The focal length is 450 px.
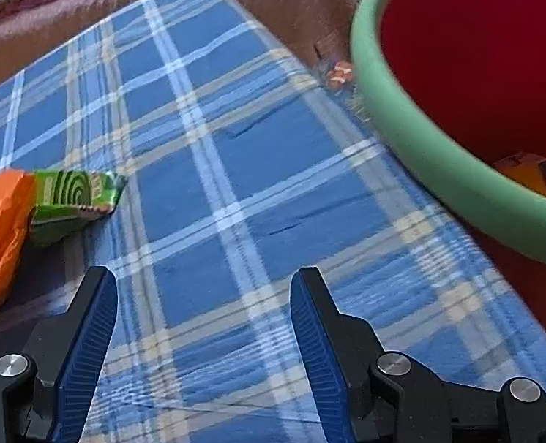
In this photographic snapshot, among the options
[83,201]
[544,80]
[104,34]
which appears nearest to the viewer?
[83,201]

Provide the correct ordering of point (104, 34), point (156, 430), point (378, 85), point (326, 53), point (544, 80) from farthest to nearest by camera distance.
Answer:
1. point (326, 53)
2. point (104, 34)
3. point (544, 80)
4. point (378, 85)
5. point (156, 430)

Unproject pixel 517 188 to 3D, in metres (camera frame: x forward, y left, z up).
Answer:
(0.150, -0.091, 0.009)

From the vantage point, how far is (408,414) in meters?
0.071

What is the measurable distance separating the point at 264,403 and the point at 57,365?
0.094 m

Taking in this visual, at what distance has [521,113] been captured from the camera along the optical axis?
34.6 cm

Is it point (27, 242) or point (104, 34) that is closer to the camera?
point (27, 242)

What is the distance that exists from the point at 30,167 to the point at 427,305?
0.270 metres

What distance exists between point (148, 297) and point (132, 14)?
11.94 inches

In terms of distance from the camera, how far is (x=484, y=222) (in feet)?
0.537

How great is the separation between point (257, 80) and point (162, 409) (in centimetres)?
18.8

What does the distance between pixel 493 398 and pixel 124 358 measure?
14.8cm

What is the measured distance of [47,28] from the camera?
2.833 feet

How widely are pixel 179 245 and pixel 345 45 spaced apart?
2.229 feet

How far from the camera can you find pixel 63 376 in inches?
2.95

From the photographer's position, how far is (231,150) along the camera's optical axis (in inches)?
9.15

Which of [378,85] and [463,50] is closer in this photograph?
[378,85]

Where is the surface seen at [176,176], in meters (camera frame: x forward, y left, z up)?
(0.233, 0.050, 0.023)

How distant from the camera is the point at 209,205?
0.215 meters

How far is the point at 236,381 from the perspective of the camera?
0.162m

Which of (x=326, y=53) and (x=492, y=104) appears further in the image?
(x=326, y=53)

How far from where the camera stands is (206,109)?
259mm

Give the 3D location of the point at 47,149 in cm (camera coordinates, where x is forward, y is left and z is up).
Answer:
(29.2, 16.0, 4.9)
